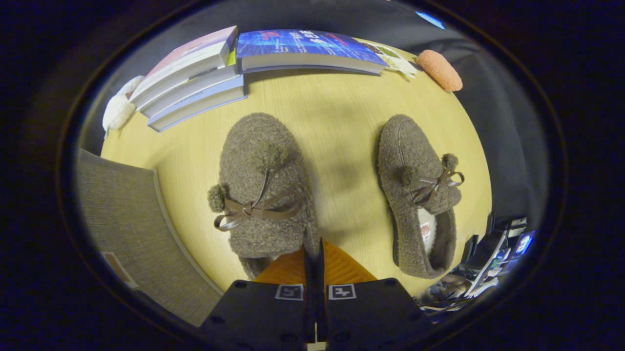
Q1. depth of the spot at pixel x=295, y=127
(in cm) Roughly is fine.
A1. 19 centimeters.

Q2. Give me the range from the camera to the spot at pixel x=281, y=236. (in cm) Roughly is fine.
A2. 9 centimeters.

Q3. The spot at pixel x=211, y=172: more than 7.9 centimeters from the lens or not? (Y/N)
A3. Y.

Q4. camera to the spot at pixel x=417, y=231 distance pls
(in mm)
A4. 133 millimeters.

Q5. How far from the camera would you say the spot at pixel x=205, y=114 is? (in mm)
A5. 170 millimeters.

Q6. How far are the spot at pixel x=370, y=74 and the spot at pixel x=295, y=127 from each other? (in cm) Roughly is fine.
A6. 21 centimeters.

